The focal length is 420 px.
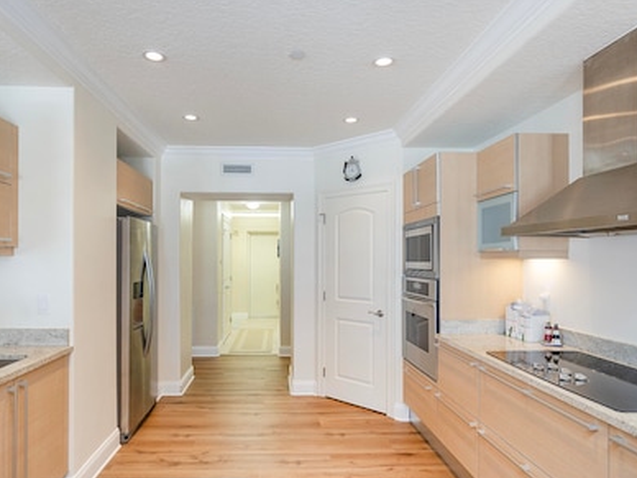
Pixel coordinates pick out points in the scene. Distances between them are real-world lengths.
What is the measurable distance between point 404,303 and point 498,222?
1.17 m

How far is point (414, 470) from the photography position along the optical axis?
2767 millimetres

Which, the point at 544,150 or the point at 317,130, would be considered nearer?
the point at 544,150

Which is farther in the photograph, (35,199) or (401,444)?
(401,444)

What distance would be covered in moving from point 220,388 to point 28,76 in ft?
11.0

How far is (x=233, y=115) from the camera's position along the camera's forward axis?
338 cm

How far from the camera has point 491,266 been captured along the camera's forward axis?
2.99 meters

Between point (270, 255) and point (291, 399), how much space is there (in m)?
5.80

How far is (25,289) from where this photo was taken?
2.44m

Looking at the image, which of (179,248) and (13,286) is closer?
(13,286)

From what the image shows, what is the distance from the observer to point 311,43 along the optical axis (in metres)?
2.27

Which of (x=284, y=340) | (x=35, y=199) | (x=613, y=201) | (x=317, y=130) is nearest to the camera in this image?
(x=613, y=201)

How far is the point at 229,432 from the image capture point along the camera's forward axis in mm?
3363

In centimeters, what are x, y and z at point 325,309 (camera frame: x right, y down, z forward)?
(8, 73, 428)

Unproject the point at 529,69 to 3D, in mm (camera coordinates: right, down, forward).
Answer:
(1097, -872, 2186)

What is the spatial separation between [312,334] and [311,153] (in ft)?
6.18

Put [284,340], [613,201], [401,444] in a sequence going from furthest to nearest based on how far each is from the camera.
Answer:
[284,340] → [401,444] → [613,201]

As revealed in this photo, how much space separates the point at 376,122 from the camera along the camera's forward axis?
357cm

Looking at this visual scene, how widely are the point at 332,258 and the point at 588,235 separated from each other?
7.85 feet

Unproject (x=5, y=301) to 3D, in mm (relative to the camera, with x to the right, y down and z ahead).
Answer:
(-1785, 361, 2444)

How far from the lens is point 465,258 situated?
9.78ft

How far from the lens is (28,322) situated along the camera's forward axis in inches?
95.8

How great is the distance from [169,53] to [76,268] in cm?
134
